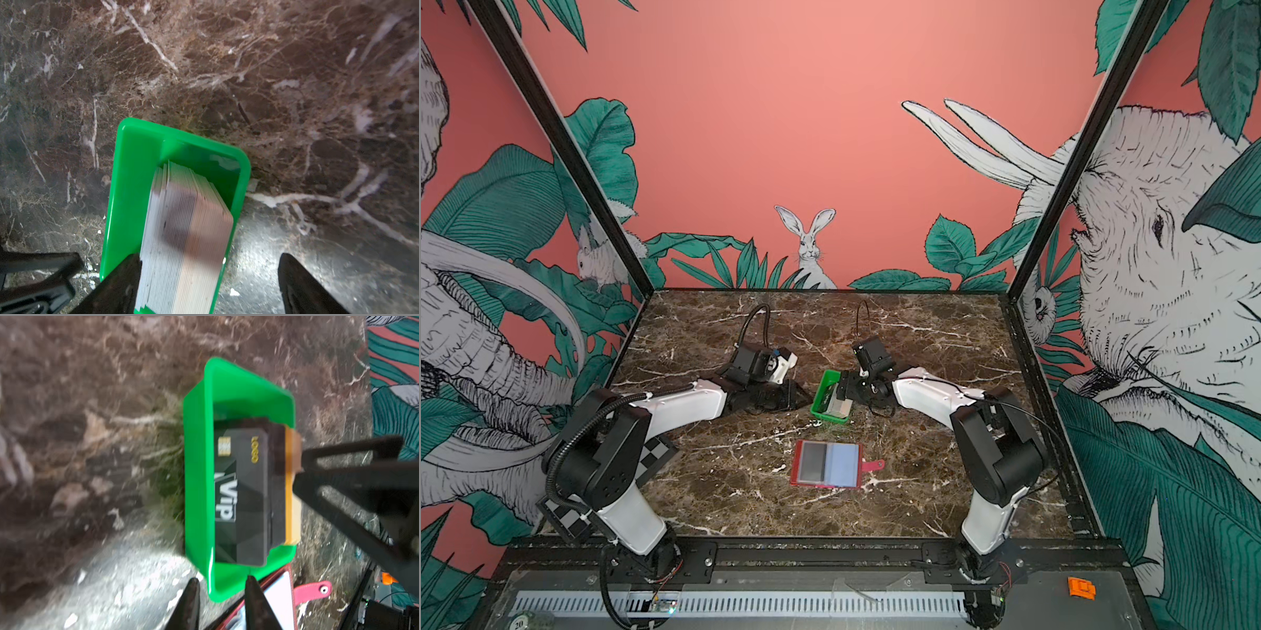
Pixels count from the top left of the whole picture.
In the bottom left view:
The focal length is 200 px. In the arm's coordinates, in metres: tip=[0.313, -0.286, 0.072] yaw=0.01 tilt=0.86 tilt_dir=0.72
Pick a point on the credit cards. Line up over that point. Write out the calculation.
Credit cards: at (238, 500)
Going straight down, the gripper lands at: (163, 556)
Gap right in the image: about 0.035 m
Gap up in the image: about 0.035 m
Image right, in the arm's axes = (cos(yaw), sin(yaw)) = (cos(0.01), sin(0.01)) = (1.000, 0.010)
Image up, in the arm's axes = (-sin(yaw), cos(yaw)) = (-0.010, 1.000)
Move = gap right * image right + gap up * image up = 0.035 * (1.000, 0.010) + 0.035 * (-0.010, 1.000) = (0.035, 0.035) m
New position = tip + move = (0.313, -0.286) + (0.035, 0.035) = (0.348, -0.251) m
Distance to move = sqrt(0.035^2 + 0.035^2) = 0.049 m
Already lined up (within 0.02 m)? 0.049 >= 0.02, so no
